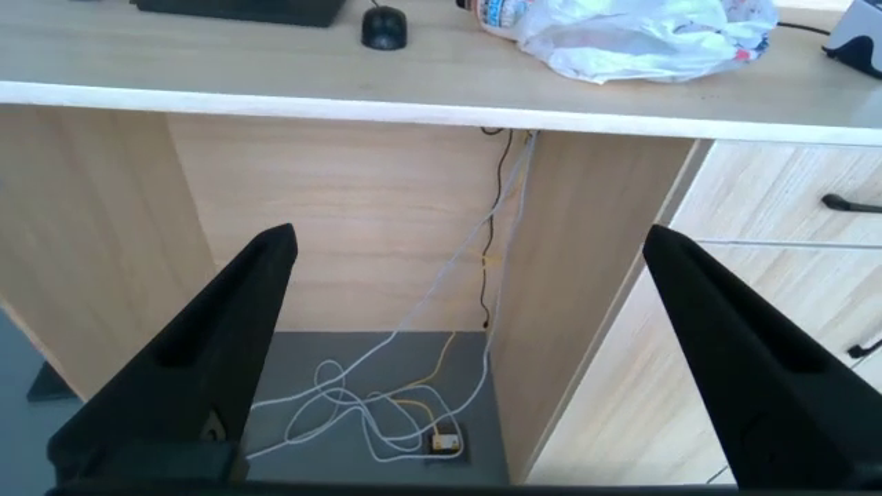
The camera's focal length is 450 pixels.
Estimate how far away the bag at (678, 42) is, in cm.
42.5
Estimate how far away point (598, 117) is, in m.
0.387
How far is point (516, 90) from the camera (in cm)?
41.3
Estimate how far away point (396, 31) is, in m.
0.472
